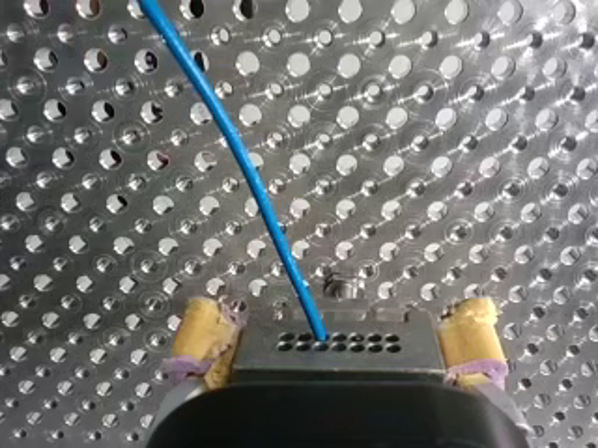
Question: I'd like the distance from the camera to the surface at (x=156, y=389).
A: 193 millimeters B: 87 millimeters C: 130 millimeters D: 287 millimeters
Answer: D: 287 millimeters

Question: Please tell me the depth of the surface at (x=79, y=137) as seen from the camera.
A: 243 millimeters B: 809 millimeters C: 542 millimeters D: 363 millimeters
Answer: A: 243 millimeters

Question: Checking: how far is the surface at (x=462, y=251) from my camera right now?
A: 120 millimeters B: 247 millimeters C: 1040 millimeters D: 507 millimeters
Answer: B: 247 millimeters

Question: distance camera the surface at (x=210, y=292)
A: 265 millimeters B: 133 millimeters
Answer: A: 265 millimeters

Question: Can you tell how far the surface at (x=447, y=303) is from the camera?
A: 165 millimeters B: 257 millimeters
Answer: B: 257 millimeters

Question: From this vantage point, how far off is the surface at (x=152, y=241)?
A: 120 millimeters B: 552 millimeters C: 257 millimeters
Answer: C: 257 millimeters

